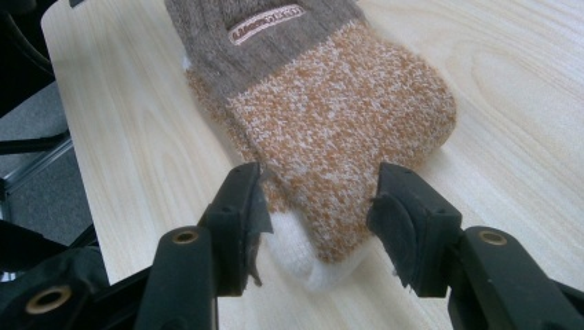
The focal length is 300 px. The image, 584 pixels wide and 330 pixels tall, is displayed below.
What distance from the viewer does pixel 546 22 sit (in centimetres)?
17.0

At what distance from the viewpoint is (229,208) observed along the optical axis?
73mm

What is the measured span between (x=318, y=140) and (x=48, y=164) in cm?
141.4

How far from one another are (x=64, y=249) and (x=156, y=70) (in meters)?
0.373

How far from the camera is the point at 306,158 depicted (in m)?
0.101

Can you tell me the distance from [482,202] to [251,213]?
12.0 centimetres

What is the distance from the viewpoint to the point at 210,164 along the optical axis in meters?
0.197

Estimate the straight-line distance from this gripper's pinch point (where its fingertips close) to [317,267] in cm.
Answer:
3.9

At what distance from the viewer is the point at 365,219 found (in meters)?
0.097

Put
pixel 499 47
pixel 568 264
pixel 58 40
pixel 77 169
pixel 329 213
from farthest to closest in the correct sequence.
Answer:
pixel 77 169 → pixel 58 40 → pixel 499 47 → pixel 568 264 → pixel 329 213

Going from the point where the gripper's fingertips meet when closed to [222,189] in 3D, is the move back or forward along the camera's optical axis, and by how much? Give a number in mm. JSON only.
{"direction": "back", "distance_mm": 29}

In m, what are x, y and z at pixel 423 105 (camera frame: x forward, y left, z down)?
(0.120, -0.053, -0.024)

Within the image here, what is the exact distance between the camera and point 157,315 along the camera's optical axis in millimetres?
49

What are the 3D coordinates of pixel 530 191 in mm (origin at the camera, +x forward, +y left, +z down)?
(139, -112, 13)

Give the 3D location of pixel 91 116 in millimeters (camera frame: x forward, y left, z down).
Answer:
(248, 167, -41)

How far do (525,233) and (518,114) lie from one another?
62 mm

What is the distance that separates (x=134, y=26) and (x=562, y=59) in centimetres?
32.5

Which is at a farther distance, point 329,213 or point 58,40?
point 58,40

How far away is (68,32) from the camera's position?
0.307 m

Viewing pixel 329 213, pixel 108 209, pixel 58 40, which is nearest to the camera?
pixel 329 213

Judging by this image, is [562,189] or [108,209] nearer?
[562,189]

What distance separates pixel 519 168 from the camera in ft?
0.474

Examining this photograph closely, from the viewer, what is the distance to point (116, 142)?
0.228 meters

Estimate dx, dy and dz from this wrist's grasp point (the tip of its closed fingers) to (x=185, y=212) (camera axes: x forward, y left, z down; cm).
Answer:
(7.6, 7.6, 2.3)

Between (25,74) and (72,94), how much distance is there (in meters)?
1.176

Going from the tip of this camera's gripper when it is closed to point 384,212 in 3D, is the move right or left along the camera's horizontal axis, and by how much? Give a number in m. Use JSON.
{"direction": "right", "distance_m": 0.018}

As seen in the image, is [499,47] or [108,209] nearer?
[499,47]
